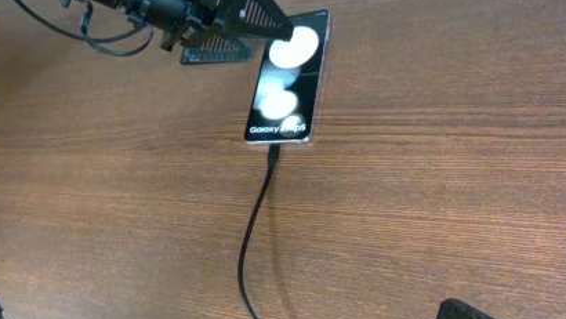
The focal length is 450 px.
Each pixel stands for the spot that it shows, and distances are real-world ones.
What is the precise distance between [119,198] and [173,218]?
0.085m

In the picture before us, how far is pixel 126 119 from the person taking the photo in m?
0.552

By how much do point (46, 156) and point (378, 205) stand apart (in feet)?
1.467

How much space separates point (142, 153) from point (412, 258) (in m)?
0.315

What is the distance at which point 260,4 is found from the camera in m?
0.407

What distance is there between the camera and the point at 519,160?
366 millimetres

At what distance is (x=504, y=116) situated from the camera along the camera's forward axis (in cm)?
38.6

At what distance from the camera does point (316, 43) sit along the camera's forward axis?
0.489m

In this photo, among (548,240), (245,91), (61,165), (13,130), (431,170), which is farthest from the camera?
(13,130)

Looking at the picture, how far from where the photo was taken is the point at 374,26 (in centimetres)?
47.8

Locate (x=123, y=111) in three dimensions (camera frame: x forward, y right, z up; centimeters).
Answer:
(56.2, -20.8, 6.3)

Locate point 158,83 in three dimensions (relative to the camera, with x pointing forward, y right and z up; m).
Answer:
(0.563, -0.162, 0.098)

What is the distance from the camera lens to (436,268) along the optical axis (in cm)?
34.8

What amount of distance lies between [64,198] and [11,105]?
263 millimetres

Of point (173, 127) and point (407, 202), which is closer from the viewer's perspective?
point (407, 202)

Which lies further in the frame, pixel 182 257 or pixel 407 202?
pixel 182 257

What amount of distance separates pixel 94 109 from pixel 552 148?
20.19 inches

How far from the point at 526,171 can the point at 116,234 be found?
38.4cm

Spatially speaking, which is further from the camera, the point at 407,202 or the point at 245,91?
the point at 245,91

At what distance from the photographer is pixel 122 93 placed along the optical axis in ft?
1.905

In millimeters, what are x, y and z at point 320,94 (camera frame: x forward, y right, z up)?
(462, 36, 66)

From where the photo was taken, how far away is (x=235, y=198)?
43.8 cm

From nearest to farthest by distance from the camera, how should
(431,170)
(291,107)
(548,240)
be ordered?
(548,240), (431,170), (291,107)
